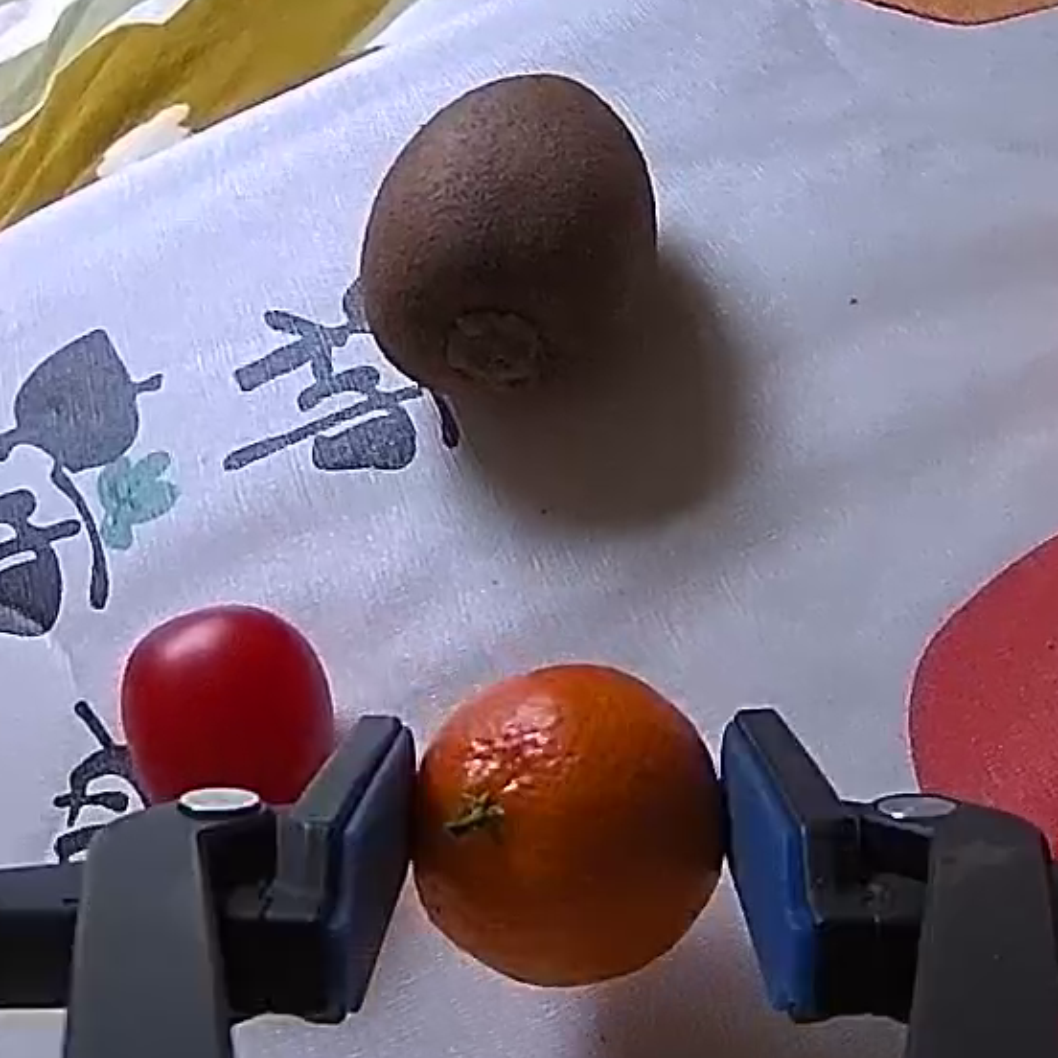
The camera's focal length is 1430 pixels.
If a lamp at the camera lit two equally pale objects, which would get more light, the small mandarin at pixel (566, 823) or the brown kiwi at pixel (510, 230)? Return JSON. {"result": "the small mandarin"}
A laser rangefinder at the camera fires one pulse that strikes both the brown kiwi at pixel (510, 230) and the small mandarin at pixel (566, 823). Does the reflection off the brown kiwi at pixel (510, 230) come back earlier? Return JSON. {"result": "no"}
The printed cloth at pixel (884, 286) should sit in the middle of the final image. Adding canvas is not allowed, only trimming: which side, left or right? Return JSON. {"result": "left"}
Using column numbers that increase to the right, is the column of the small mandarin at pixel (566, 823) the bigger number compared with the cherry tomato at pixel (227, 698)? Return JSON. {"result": "yes"}
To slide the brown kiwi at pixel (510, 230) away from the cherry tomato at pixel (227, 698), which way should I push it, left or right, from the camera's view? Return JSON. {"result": "right"}
